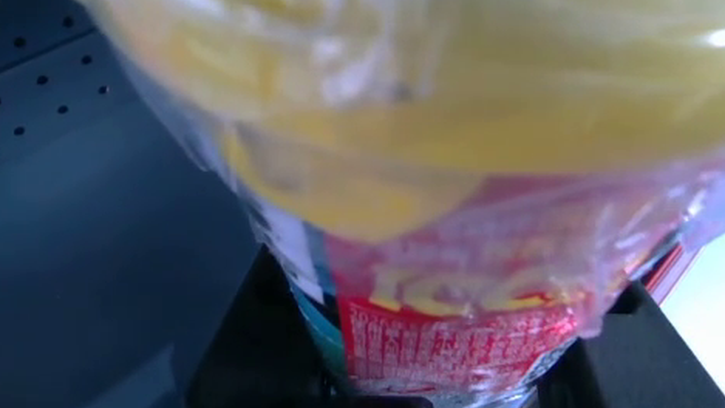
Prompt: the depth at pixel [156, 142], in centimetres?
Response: ~30.6 cm

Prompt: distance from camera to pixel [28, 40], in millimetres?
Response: ~257 mm

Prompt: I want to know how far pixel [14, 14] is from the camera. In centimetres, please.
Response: ~24.4 cm

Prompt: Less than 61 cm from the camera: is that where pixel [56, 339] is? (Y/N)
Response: Y

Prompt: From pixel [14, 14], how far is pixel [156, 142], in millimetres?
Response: ~94 mm

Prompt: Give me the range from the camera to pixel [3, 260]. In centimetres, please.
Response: ~26.1 cm

